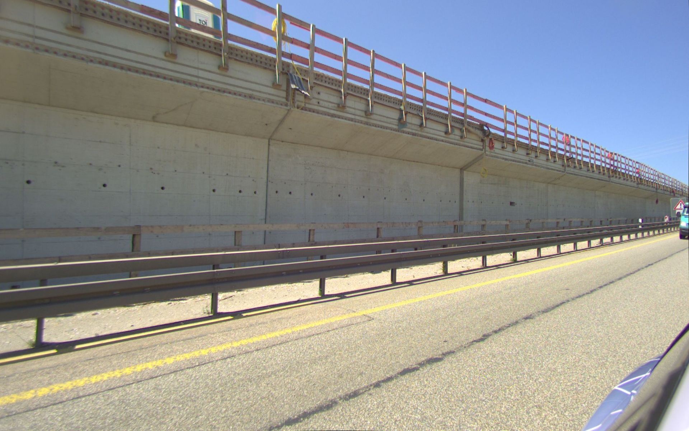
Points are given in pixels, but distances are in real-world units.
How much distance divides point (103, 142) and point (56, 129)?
788mm

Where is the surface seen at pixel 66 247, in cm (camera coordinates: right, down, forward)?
(-549, 69, 715)

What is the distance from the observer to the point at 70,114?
23.7ft

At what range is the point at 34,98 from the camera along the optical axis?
679cm

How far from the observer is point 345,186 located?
11.9m

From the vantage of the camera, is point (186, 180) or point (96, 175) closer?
point (96, 175)

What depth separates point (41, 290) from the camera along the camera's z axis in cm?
688

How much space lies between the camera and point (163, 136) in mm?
8355

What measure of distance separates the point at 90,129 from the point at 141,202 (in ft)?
5.67

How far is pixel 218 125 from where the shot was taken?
355 inches

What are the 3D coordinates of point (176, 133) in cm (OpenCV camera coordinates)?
(-391, -181, 854)

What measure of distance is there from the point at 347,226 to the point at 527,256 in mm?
7143

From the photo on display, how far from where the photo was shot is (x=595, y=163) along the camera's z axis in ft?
84.2

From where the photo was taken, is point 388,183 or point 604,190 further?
point 604,190

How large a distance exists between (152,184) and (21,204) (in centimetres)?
230

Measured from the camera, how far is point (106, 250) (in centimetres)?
757

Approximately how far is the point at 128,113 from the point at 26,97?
1671 mm

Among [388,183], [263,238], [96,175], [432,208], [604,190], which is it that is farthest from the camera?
[604,190]

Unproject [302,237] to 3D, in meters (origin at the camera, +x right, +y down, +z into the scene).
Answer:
(-1.12, 0.76, 10.74)

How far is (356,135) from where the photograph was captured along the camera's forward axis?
11345 millimetres

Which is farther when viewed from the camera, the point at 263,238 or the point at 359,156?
the point at 359,156

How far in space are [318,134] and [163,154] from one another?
4292 mm

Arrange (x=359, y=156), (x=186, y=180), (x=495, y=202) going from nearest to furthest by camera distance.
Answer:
(x=186, y=180), (x=359, y=156), (x=495, y=202)
